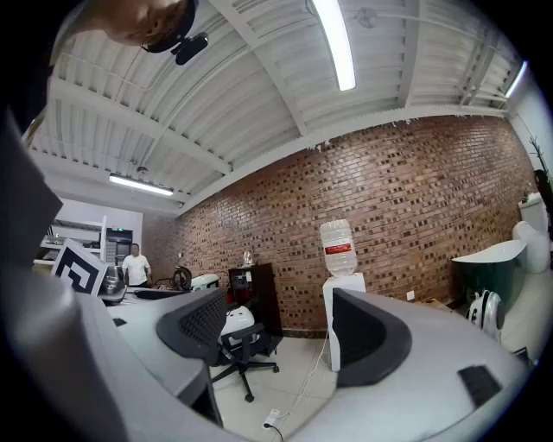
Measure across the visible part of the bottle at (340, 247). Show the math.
True size ≈ 22.3 cm
Endpoints: (324, 251), (354, 245)
Apparent size = √((354 - 324)² + (251 - 245)²) = 31 px
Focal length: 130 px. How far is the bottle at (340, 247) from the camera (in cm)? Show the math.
Distance from the camera = focal length × true size / apparent size = 130 × 22.3 / 31 = 93.5 cm
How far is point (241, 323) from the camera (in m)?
0.798
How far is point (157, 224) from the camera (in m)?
3.765
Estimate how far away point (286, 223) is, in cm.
162.5
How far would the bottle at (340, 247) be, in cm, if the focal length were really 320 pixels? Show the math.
Distance from the camera = focal length × true size / apparent size = 320 × 22.3 / 31 = 230.2 cm
